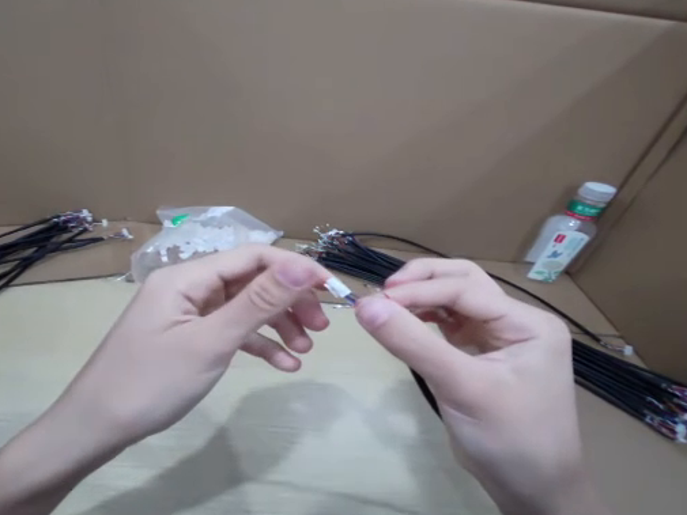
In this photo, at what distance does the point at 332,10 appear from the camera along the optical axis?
1.519 feet

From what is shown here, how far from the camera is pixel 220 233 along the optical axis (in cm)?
63.9

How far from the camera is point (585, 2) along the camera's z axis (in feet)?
1.49

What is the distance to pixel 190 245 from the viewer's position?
0.63 metres

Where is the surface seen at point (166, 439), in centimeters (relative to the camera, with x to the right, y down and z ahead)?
(-15.3, 20.8, 36.6)

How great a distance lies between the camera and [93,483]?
0.33 m

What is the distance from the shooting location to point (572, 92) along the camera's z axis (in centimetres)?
53.6

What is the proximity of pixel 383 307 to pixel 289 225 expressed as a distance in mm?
560

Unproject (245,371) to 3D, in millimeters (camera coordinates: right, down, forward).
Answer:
(-103, 157, 445)

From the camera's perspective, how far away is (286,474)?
356 millimetres

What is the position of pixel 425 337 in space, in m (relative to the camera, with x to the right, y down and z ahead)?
(0.030, 0.040, 0.164)

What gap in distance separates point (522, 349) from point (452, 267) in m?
0.06

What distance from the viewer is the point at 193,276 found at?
0.17m

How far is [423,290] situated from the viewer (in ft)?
0.59

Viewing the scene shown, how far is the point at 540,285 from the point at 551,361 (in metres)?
0.56
